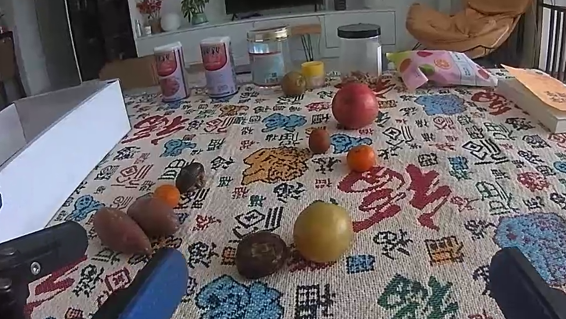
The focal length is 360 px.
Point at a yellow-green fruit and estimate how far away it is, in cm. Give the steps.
Pixel: (322, 233)
Opposite edges: (316, 262), (330, 203)
Size in the image = √((330 - 316)² + (262 - 203)²) = 61 px
True size ≈ 5.0 cm
Depth = focal length · true size / size in the image = 360 · 5.0 / 61 = 29.5 cm
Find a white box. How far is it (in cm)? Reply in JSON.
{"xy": [35, 151], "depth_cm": 33.0}
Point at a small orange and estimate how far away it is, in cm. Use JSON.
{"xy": [361, 159], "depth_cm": 41.8}
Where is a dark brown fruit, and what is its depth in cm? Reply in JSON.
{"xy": [261, 251], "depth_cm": 28.2}
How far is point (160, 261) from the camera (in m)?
0.10
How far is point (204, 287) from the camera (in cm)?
27.2
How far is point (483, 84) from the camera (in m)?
0.67
